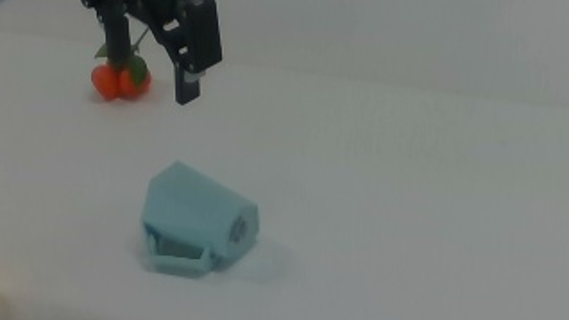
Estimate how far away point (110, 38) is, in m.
0.94
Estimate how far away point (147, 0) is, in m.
0.86
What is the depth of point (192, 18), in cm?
83.4
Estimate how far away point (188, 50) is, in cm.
85.3
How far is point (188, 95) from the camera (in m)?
0.89
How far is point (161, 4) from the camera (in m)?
0.85
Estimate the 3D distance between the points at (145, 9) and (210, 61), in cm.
6.5
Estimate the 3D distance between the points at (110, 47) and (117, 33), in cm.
1.4
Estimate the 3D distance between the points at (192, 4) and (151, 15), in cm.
4.5
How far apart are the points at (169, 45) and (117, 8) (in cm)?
6.6
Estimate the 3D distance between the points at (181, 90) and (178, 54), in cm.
3.7
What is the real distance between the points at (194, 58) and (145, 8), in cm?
5.6
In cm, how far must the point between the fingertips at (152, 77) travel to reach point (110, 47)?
4.8
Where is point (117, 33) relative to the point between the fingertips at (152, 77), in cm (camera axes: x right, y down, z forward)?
-3.2, -3.9, 0.6
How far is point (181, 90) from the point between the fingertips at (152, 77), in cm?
5.2
